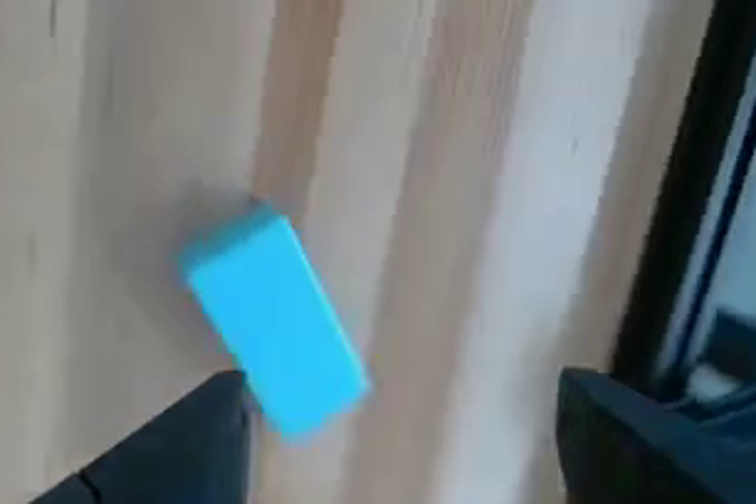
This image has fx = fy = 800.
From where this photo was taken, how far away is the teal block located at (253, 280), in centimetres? 20
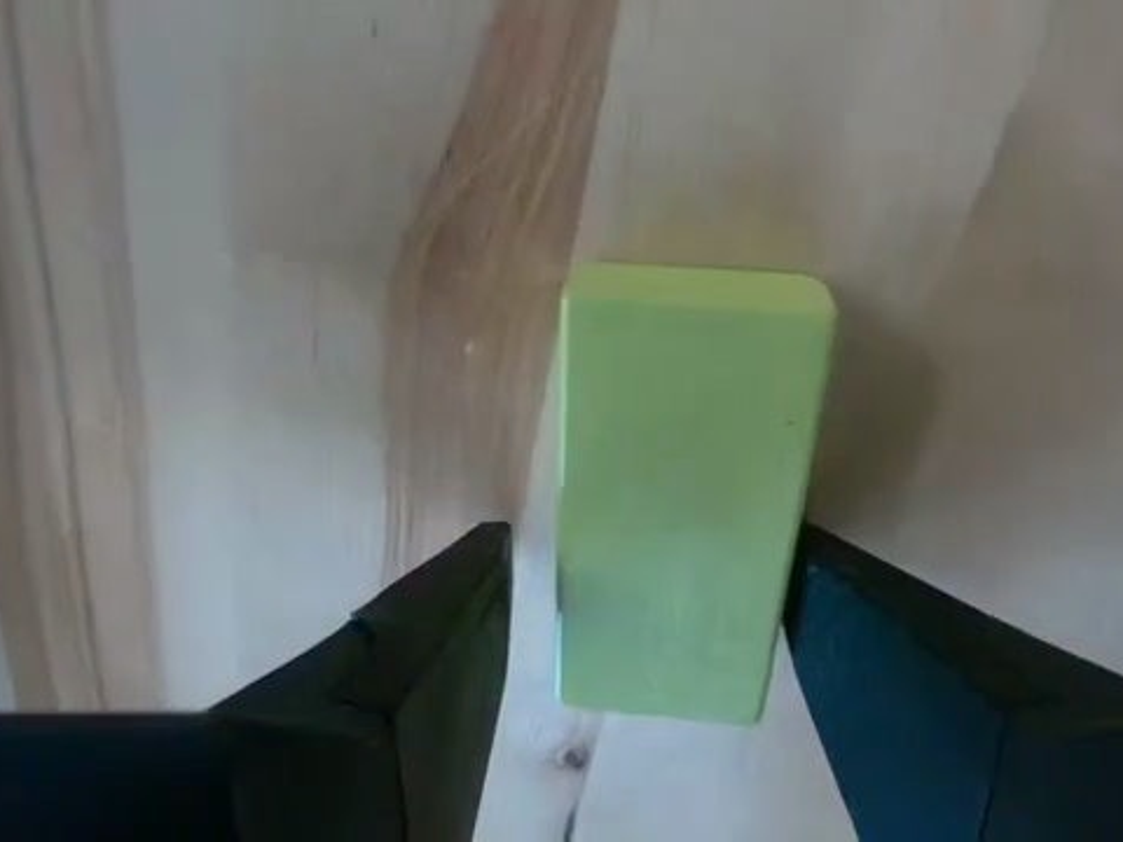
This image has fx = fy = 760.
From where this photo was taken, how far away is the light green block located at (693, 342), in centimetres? 8
